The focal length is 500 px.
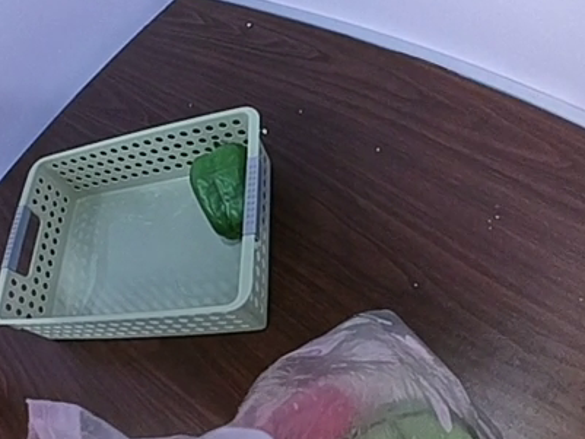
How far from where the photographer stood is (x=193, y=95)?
0.636m

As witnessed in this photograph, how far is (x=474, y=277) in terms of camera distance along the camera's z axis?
41.2 cm

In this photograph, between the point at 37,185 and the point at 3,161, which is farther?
the point at 3,161

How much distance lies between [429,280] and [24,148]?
0.698 metres

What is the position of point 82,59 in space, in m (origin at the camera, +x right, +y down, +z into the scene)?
(-0.359, -0.276, 0.767)

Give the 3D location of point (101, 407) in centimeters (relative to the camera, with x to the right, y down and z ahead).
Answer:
(-19.3, 19.3, 45.4)

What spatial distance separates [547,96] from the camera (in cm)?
47.8

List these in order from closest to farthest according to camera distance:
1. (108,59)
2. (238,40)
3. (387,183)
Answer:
1. (387,183)
2. (238,40)
3. (108,59)

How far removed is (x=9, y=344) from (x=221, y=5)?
0.584 meters

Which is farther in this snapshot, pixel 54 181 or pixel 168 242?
pixel 54 181

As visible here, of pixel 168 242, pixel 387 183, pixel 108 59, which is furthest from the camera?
pixel 108 59

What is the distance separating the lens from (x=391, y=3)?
54.4 cm

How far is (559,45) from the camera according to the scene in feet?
1.394

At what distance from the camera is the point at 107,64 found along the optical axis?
74.3cm

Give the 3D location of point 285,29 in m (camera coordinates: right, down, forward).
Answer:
(-0.009, -0.261, 0.649)

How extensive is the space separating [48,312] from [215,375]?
226mm

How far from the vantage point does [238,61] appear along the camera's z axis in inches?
25.31

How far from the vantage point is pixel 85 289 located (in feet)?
1.723

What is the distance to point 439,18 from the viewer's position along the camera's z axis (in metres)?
0.514

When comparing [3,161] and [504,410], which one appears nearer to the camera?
[504,410]

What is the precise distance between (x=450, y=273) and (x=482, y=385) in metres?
0.104

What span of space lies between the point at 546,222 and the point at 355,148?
0.690 feet

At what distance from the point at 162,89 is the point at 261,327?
388mm
